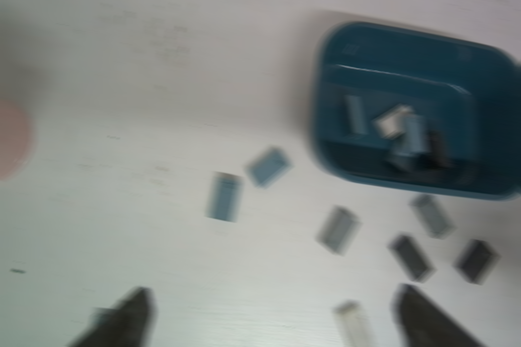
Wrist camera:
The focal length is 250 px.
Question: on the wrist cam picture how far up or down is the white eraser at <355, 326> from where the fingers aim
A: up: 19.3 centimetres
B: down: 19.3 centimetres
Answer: B

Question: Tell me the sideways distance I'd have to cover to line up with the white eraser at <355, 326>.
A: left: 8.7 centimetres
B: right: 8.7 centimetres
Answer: B

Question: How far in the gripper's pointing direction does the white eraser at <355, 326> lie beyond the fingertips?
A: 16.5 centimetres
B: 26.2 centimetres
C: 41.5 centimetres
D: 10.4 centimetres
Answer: D

